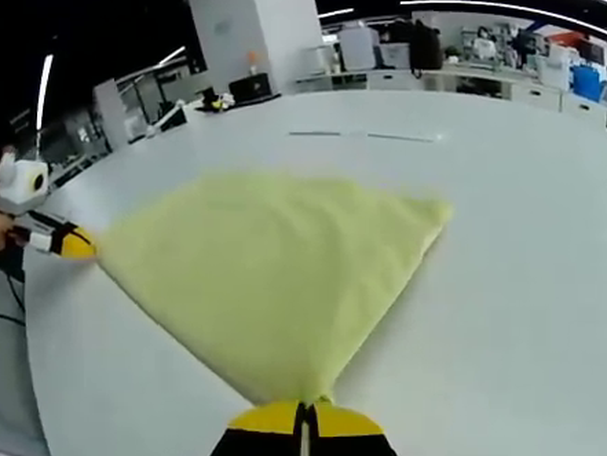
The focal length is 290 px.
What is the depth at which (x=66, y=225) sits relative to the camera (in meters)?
0.308

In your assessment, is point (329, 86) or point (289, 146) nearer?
point (289, 146)

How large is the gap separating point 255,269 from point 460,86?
479.4cm

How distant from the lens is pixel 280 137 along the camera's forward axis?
22.37 inches

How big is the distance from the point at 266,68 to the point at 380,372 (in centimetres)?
317.6

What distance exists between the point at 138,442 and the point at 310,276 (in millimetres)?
153

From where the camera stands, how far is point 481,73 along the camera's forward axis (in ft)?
5.794

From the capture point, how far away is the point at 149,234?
323 mm

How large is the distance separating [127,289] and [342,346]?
0.213m

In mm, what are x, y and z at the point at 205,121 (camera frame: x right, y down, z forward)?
(-397, -447, 1103)

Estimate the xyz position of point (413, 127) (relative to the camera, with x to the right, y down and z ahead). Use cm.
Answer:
(19.6, -18.5, 47.8)

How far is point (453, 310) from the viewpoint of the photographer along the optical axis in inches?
5.64

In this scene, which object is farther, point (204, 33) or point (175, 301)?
point (204, 33)

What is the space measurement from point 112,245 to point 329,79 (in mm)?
3131

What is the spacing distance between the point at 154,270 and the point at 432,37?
246.8cm

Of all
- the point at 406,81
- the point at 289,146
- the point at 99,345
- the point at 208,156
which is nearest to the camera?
the point at 99,345

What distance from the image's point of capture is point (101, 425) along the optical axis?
125 mm

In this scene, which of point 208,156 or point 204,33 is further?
point 204,33

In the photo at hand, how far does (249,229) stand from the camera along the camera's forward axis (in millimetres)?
256

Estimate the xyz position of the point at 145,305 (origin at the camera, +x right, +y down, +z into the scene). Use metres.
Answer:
(-0.133, 0.061, 0.212)

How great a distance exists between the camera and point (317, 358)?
133mm

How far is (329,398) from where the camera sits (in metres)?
0.119

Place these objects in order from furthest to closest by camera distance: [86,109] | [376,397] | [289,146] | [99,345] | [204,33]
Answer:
[86,109]
[204,33]
[289,146]
[99,345]
[376,397]
